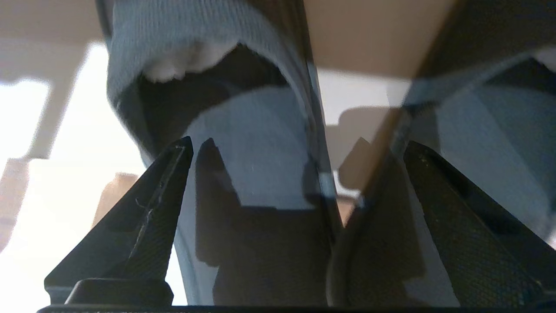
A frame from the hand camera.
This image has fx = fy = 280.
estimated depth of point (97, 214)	215 mm
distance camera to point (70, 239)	216 mm
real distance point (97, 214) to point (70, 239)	30 mm
